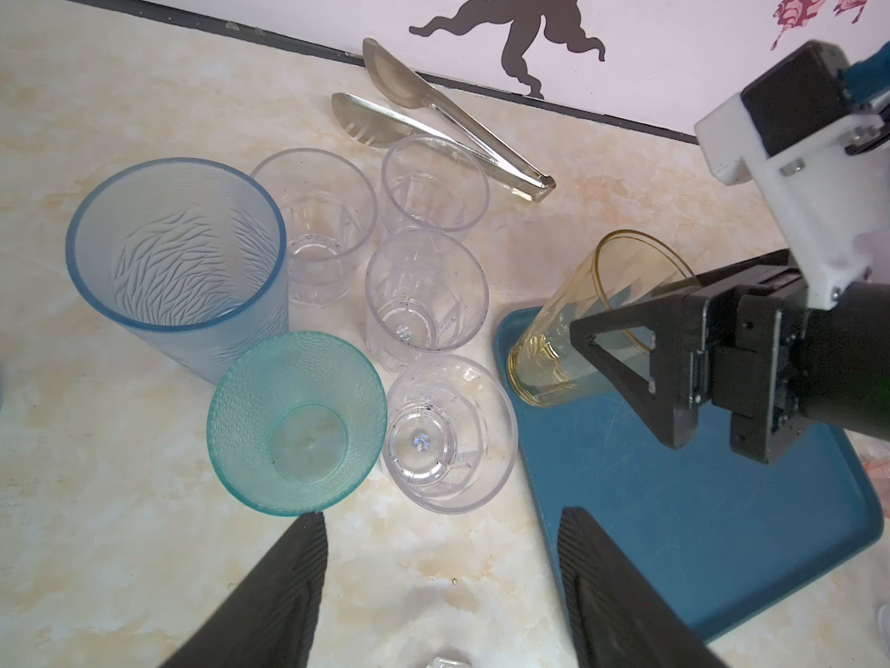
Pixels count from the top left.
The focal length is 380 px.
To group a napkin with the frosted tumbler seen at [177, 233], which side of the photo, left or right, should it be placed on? left
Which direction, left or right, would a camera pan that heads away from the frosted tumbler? right
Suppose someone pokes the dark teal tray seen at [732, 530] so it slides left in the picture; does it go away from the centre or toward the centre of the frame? toward the centre
